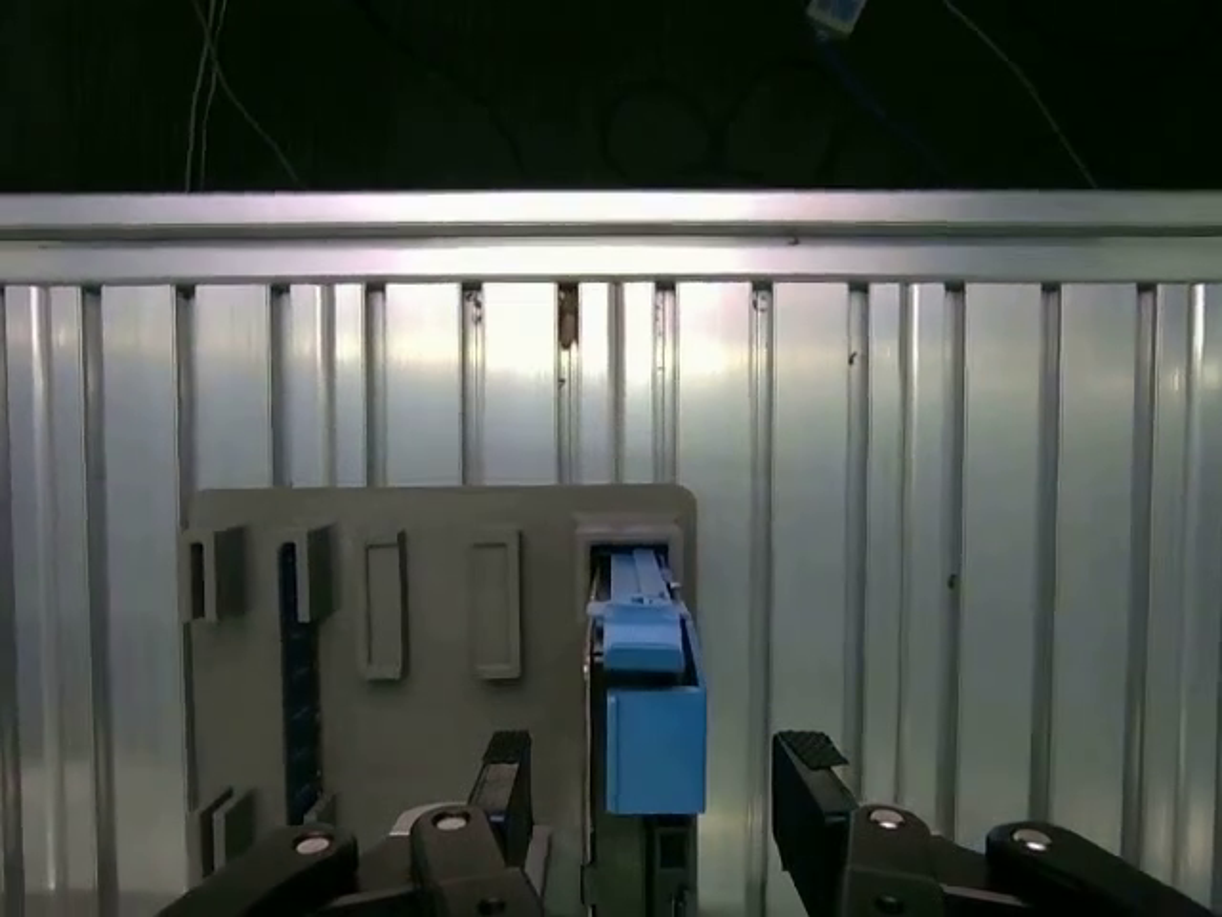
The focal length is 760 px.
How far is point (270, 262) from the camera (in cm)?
31.4
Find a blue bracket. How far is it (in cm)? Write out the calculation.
Position in the image: (655, 711)
Endpoints: (610, 686), (703, 678)
Span in the image = sqrt((703 - 610)^2 + (686 - 678)^2) = 93 px
Physical span: about 2.0 cm
Distance = focal length * physical span / span in the image = 760 * 2.0 / 93 = 16.3 cm
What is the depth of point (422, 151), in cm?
111.2
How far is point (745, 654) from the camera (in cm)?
31.8
